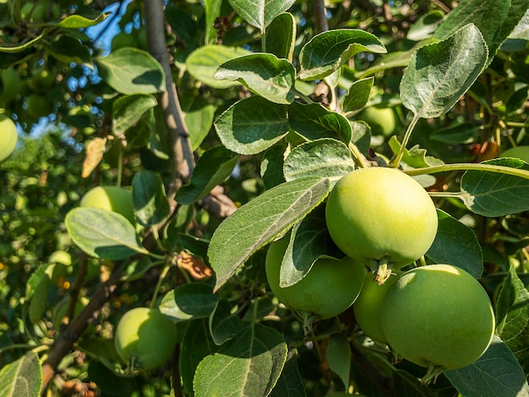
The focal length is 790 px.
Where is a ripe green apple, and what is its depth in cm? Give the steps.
Pixel: (438, 317)
Edges: (384, 298), (492, 335)
Size in pixels = √((492 − 384)² + (335 − 298)²) = 114 px
Real size ≈ 6.0 cm
Distance = focal length × real size / size in pixels = 790 × 6.0 / 114 = 41.6 cm
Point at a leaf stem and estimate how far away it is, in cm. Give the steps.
Pixel: (404, 143)
Edges: (393, 167), (417, 115)
Size in pixels = √((417 − 393)² + (167 − 115)²) = 57 px
Real size ≈ 3.4 cm
Distance = focal length × real size / size in pixels = 790 × 3.4 / 57 = 47.1 cm
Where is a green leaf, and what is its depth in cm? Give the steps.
Pixel: (262, 223)
Edges: (210, 263), (320, 178)
Size in pixels = √((320 − 210)² + (263 − 178)²) = 139 px
Real size ≈ 7.0 cm
Distance = focal length × real size / size in pixels = 790 × 7.0 / 139 = 39.8 cm
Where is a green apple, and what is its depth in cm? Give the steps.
Pixel: (381, 218)
Edges: (329, 193), (432, 242)
Size in pixels = √((432 − 329)² + (242 − 193)²) = 114 px
Real size ≈ 5.7 cm
Distance = focal length × real size / size in pixels = 790 × 5.7 / 114 = 39.5 cm
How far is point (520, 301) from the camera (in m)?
0.49
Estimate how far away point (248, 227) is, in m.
0.40
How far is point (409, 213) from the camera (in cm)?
39.7
